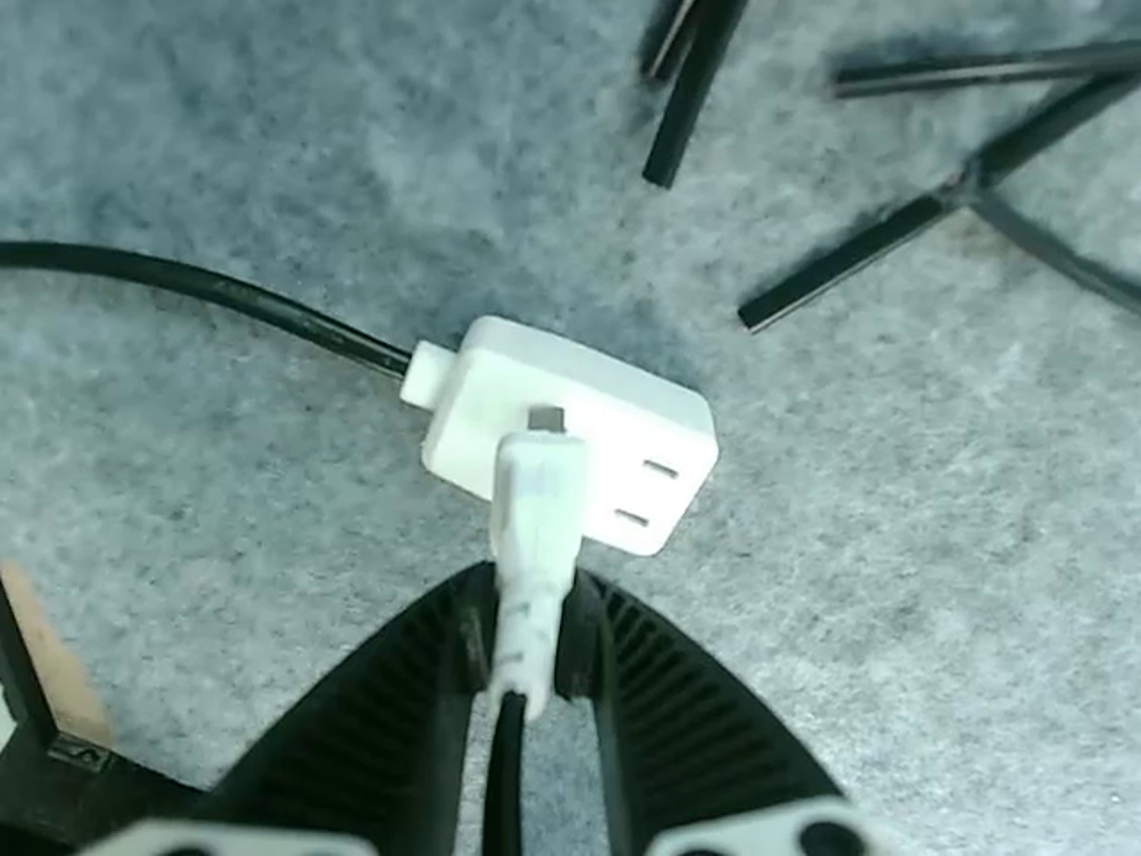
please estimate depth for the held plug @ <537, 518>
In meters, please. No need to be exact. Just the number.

0.11

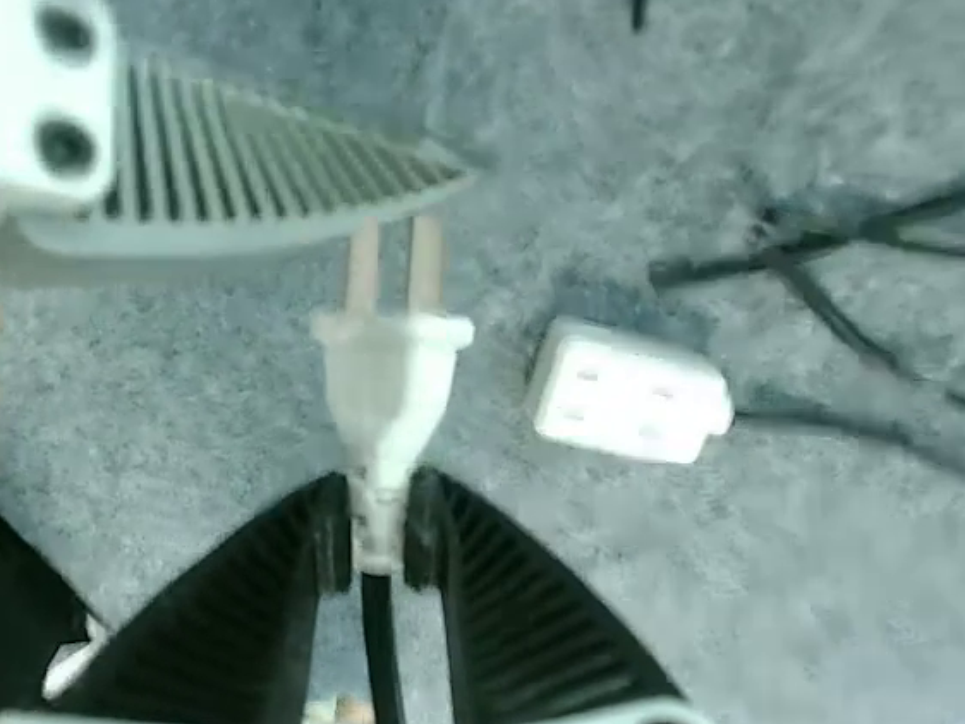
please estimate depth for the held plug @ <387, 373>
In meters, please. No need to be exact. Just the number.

0.13

